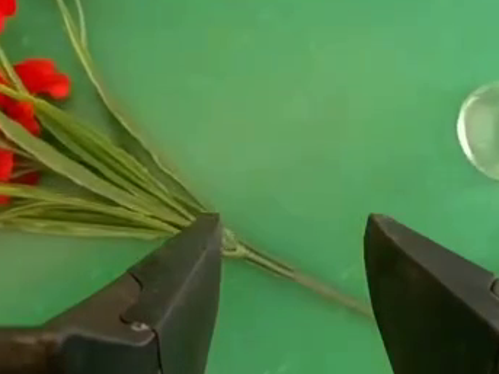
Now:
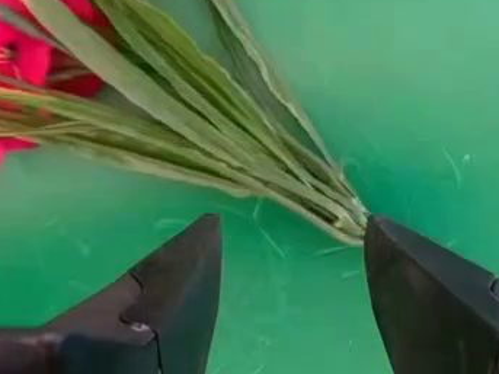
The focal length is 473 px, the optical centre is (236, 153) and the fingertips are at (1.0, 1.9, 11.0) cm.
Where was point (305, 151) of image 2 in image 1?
[190, 203]
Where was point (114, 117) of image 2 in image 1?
[58, 199]
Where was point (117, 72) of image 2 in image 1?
[65, 165]
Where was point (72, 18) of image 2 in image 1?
[27, 133]
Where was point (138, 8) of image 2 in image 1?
[72, 125]
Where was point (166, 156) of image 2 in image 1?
[95, 223]
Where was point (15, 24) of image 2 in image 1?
out of view
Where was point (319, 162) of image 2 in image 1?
[201, 210]
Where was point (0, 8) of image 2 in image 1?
out of view
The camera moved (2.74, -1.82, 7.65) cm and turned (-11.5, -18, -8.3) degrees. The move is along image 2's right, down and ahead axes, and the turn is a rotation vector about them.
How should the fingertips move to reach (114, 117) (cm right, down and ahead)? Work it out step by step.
Match in image 1: (58, 199)
Lens distortion: small
Without the rotation = (58, 199) rotated by (11.5, 18, 8.3) degrees = (216, 89)
Shift in x = 216 - 114 = 102 px
Pixels from centre = 216 - 236 = -20 px
Depth = (focal length * move right - pixels from centre * move ahead) / shift = (473 * 2.74 - (-20) * 7.65) / 102 = (1296.02 - (-153)) / 102 = 1449.02 / 102 = 14.2 cm
Right of the camera = (x - centre x) * depth / focal length = (114 - 236) * 14.2 / 473 = -3.7 cm
Down from the camera = (y - centre y) * depth / focal length = (117 - 153) * 14.2 / 473 = -1.1 cm
From the fingertips = (right, down, depth) - fingertips = (-3.7, -1.1, 14.2) - (1.0, 1.9, 11.0) = (-4.7, -3.0, 3.2) cm
Between the fingers? no
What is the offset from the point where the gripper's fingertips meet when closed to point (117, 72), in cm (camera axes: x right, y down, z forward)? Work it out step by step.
Match in image 1: (65, 165)
Lens distortion: small
Without the rotation = (65, 165) rotated by (11.5, 18, 8.3) degrees = (226, 57)
Shift in x = 226 - 117 = 109 px
Pixels from centre = 226 - 236 = -10 px
Depth = (focal length * move right - pixels from centre * move ahead) / shift = (473 * 2.74 - (-10) * 7.65) / 109 = (1296.02 - (-76.5)) / 109 = 1372.52 / 109 = 12.6 cm
Right of the camera = (x - centre x) * depth / focal length = (117 - 236) * 12.6 / 473 = -3.2 cm
Down from the camera = (y - centre y) * depth / focal length = (72 - 153) * 12.6 / 473 = -2.2 cm
From the fingertips = (right, down, depth) - fingertips = (-3.2, -2.2, 12.6) - (1.0, 1.9, 11.0) = (-4.2, -4.1, 1.6) cm
Between the fingers? no
